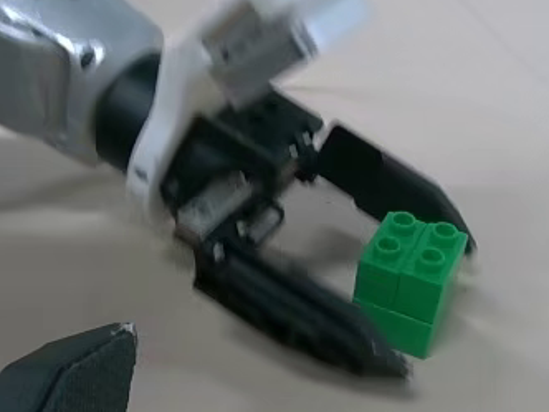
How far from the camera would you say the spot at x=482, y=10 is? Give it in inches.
19.5
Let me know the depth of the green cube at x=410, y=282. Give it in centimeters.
21.5
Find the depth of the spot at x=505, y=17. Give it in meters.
0.486
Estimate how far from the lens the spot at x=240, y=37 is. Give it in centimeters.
19.1
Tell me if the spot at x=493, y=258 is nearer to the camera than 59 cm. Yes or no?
Yes.
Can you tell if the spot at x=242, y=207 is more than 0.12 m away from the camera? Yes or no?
Yes.
